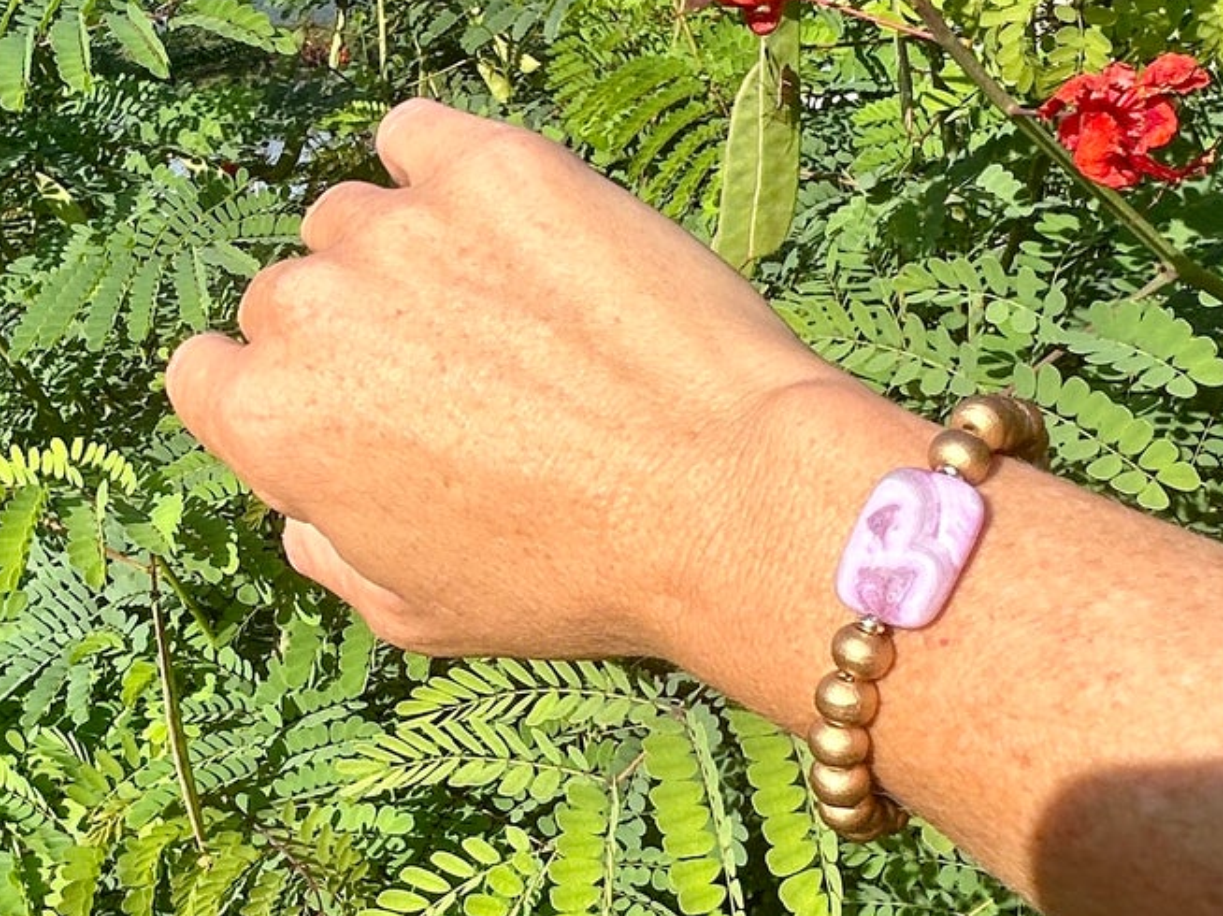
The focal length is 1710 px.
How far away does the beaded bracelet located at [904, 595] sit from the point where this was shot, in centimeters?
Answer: Estimated at 26.7 cm.
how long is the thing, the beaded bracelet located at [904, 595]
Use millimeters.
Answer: Probably 72 mm.
